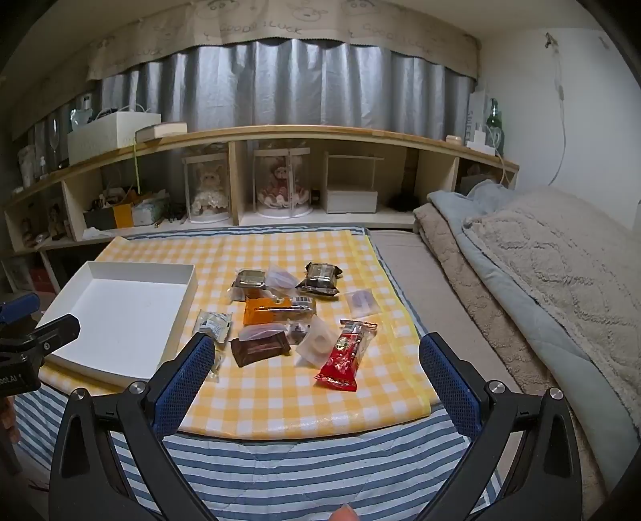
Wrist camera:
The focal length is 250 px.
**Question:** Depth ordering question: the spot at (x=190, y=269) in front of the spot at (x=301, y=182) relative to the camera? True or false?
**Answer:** true

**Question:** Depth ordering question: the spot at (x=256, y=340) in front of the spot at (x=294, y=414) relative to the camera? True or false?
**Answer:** false

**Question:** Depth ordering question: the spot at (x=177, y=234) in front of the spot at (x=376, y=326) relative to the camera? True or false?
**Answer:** false

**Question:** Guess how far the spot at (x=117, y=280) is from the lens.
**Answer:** 442 mm

